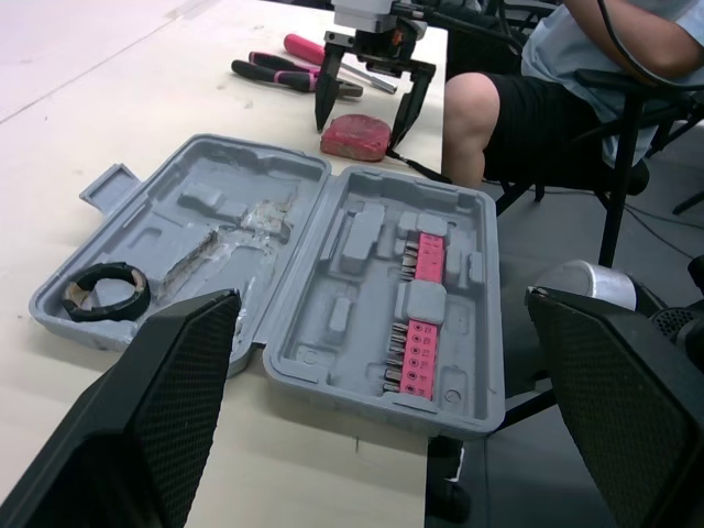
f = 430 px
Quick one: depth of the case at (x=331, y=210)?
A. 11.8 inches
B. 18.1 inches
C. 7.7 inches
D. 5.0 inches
A.
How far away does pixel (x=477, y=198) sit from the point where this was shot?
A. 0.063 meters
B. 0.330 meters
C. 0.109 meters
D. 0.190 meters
B.
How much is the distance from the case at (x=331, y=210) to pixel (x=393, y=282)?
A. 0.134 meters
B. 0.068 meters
B.
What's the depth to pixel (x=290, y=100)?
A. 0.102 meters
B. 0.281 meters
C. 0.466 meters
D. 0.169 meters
C.
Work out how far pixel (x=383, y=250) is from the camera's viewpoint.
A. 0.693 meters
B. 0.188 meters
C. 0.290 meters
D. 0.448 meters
C.
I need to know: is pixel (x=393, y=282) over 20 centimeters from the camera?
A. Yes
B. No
A.
